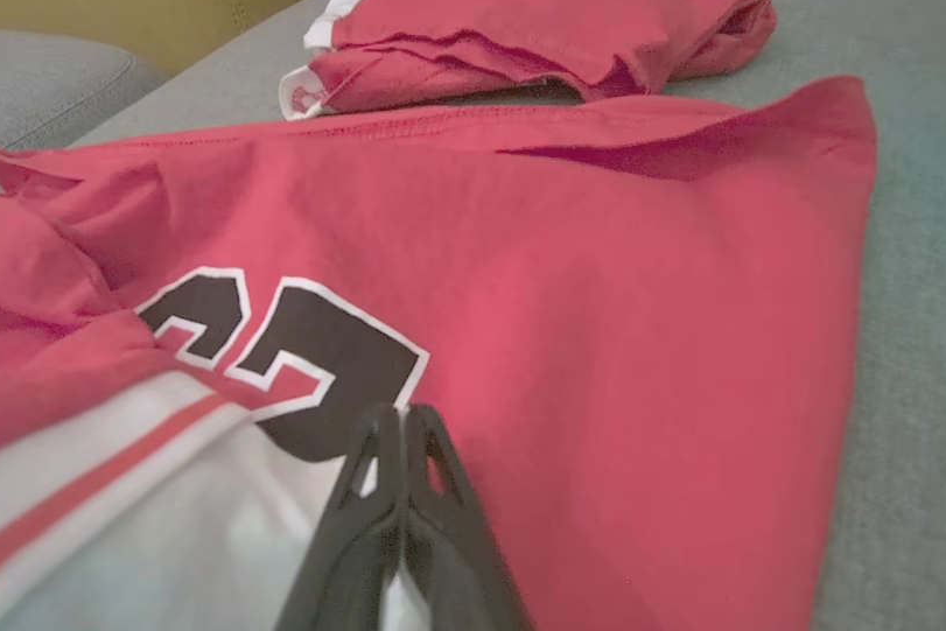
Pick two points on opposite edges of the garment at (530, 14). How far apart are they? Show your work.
True size ~ 18.6 cm
Edges: (310, 27), (769, 0)
Apparent size = sqrt((769 - 310)**2 + (27 - 0)**2) = 460 px
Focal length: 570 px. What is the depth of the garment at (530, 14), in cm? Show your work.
Distance from the camera = focal length * true size / apparent size = 570 * 18.6 / 460 = 23.0 cm
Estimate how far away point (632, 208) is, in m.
0.160
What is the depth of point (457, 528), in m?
0.077
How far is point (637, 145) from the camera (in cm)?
17.2
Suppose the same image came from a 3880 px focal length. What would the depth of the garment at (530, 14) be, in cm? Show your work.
Distance from the camera = focal length * true size / apparent size = 3880 * 18.6 / 460 = 156.9 cm
